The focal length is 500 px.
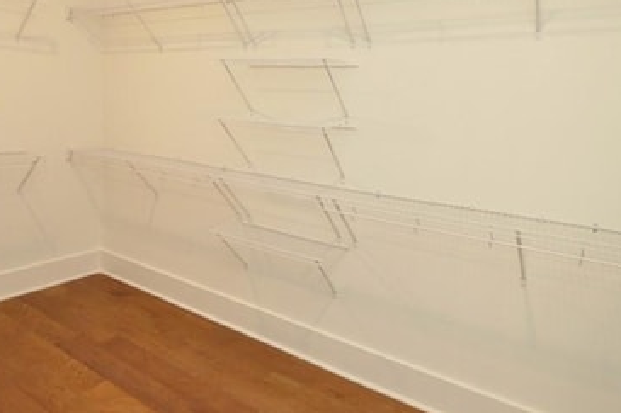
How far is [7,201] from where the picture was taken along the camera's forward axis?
9.23 feet

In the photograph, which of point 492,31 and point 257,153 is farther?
point 257,153

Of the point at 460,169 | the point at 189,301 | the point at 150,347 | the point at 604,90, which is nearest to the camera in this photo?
the point at 604,90

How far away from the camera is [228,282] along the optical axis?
275 centimetres

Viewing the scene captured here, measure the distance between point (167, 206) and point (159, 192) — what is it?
103 mm

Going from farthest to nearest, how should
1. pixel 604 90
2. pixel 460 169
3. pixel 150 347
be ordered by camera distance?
1. pixel 150 347
2. pixel 460 169
3. pixel 604 90

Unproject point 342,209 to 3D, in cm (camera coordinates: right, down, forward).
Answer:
(14, 1, 221)

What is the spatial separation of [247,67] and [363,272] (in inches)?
45.4

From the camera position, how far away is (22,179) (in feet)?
9.37

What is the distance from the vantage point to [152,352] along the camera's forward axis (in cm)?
244

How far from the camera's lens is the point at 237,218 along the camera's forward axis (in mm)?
2651

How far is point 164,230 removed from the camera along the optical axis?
299cm

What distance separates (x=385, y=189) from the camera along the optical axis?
7.01 ft

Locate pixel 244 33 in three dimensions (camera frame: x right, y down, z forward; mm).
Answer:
(-340, -883, 2427)

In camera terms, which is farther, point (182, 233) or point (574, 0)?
point (182, 233)

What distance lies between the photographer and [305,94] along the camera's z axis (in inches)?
89.7

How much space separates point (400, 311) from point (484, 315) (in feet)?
1.13

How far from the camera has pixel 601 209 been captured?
1.73 metres

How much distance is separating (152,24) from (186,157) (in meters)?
0.82

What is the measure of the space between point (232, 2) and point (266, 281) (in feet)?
4.73

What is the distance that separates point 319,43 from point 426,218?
91 cm

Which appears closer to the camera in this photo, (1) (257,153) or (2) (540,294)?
(2) (540,294)

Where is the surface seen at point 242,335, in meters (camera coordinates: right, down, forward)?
(-0.37, 0.67, 2.68)
